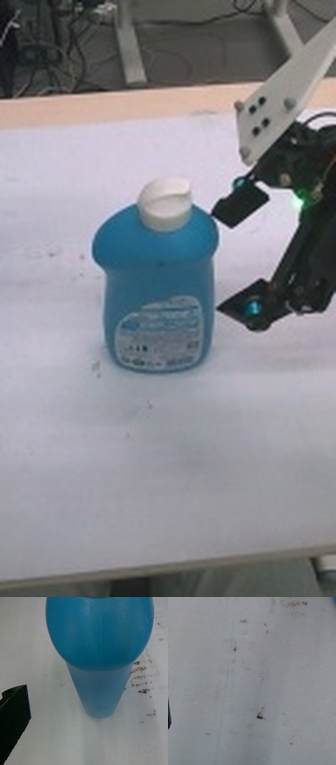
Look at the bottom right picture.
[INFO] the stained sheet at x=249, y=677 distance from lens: 10.5 inches
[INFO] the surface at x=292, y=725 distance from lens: 10.4 inches
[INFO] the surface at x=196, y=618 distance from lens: 10.8 inches
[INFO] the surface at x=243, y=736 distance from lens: 10.5 inches
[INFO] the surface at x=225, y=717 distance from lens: 10.5 inches
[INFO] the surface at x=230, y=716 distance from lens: 10.5 inches
